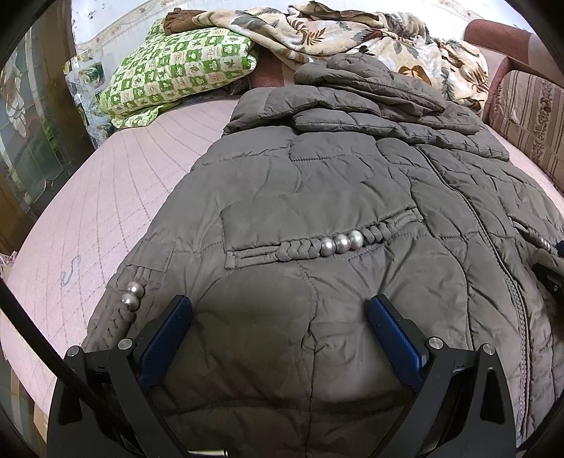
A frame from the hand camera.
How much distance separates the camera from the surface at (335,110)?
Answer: Roughly 23.2 centimetres from the viewpoint.
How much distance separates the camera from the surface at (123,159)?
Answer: Roughly 34.3 centimetres from the viewpoint.
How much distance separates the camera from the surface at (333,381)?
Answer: Roughly 7.6 centimetres from the viewpoint.
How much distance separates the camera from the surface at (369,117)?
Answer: Roughly 22.8 centimetres from the viewpoint.
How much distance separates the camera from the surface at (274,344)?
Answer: Roughly 9.0 centimetres from the viewpoint.
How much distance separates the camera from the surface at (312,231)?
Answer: Roughly 13.2 centimetres from the viewpoint.
